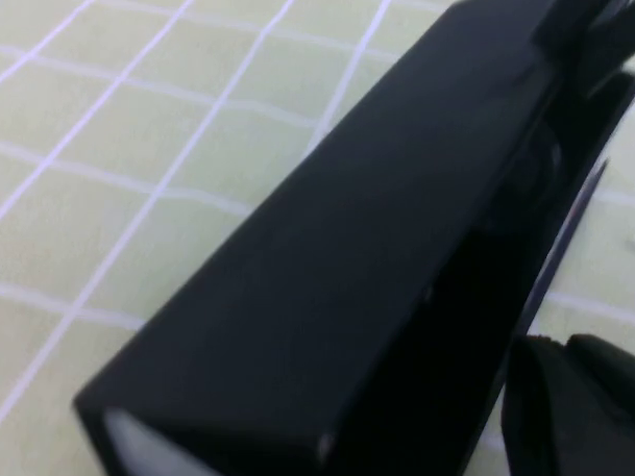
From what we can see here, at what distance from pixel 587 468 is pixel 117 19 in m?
0.249

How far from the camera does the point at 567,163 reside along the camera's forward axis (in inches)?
6.15

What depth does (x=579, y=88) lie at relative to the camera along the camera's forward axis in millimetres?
118

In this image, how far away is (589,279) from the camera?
0.187 m

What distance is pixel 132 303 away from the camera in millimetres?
171

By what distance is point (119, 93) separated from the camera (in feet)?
0.756

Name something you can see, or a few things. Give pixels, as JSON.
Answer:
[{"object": "lid", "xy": [331, 252]}]

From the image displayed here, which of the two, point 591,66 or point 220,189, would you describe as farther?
point 220,189

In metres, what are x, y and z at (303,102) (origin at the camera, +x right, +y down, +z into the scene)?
(-0.005, -0.050, 0.233)

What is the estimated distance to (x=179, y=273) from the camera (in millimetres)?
178

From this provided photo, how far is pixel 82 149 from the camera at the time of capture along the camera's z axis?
210 mm

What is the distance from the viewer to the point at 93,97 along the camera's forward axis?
8.97 inches

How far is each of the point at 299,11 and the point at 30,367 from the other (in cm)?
18.4

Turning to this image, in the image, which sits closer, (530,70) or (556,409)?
(556,409)

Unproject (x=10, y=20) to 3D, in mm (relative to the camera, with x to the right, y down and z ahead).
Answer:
(-124, -88, 257)

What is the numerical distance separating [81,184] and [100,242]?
0.026 metres

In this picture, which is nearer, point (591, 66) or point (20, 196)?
point (591, 66)

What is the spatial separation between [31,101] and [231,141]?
0.241ft
